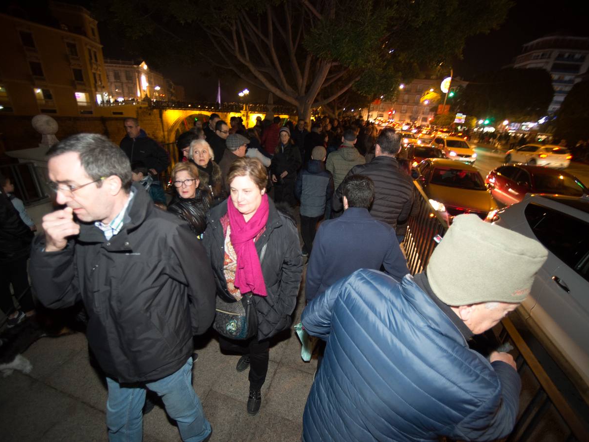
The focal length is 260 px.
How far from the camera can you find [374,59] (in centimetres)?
1074

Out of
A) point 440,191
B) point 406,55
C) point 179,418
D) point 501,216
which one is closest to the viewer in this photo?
point 179,418

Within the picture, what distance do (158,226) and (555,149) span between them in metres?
26.3

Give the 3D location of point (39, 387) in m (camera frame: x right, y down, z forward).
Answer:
(-2.53, 1.65, 2.50)

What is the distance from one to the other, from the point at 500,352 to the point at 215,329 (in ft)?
6.53

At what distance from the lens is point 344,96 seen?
103ft

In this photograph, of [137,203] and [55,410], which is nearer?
[137,203]

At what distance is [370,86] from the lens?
12.1 metres

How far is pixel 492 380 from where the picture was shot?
0.99m

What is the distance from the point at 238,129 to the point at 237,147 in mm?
3680

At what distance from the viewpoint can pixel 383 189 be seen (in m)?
3.46

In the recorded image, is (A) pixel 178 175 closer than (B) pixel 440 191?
Yes

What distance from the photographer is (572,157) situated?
2755 centimetres

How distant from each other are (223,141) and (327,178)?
2.66m

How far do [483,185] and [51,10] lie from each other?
2203 inches

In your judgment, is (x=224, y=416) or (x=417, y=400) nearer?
(x=417, y=400)

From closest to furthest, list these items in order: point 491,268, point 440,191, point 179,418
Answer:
point 491,268 → point 179,418 → point 440,191

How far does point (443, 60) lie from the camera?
1286 cm

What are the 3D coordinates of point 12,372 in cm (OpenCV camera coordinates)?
(-292, 156, 259)

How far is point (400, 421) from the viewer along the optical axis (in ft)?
3.71

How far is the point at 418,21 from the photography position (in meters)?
10.1

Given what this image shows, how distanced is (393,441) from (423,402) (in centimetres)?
32

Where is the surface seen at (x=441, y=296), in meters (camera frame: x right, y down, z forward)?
(0.59, 0.30, 1.08)
